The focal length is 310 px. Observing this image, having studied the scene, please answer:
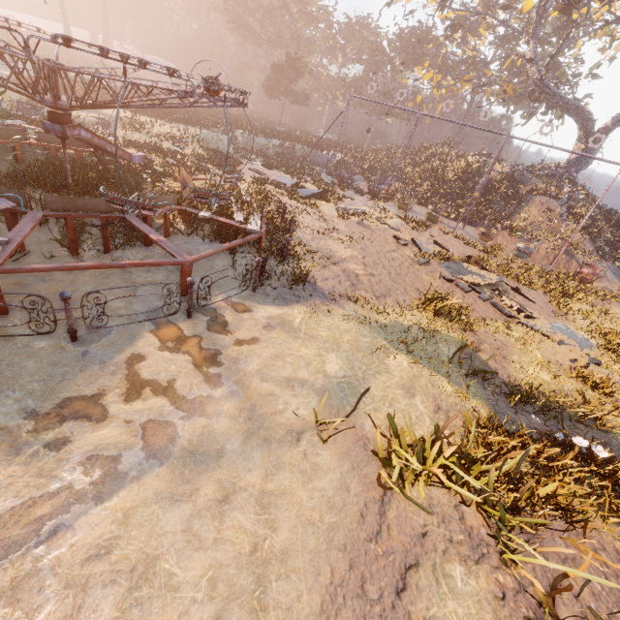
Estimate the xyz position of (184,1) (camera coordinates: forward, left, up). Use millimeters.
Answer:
(72812, 29466, 72471)

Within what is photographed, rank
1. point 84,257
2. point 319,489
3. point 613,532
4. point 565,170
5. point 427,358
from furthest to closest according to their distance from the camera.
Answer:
point 565,170
point 84,257
point 427,358
point 613,532
point 319,489

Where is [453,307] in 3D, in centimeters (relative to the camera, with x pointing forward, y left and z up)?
(1002, -465, 8)

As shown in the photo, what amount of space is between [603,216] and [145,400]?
119 ft

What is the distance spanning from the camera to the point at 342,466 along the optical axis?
4.55 m

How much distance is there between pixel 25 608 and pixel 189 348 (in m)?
3.72

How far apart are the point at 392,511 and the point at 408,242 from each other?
46.2 feet

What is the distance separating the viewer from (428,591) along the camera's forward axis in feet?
11.6

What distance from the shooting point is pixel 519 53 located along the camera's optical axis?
26.1 m

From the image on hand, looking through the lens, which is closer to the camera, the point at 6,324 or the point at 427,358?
the point at 6,324

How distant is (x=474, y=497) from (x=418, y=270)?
10.3 m

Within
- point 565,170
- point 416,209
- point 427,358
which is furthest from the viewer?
point 565,170

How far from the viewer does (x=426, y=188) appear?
1068 inches

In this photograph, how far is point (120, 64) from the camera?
65625 millimetres

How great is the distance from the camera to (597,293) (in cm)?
1648

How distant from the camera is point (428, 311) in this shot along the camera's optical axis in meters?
10.1

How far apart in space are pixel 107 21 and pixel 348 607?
266 ft

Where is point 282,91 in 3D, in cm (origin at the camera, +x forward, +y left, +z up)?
(4238, 377, 2986)

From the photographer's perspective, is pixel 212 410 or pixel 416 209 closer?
pixel 212 410

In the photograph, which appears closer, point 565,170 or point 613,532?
point 613,532

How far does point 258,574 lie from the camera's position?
3.32 meters

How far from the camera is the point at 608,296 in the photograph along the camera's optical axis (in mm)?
16266

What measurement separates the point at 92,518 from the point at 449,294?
11710 mm
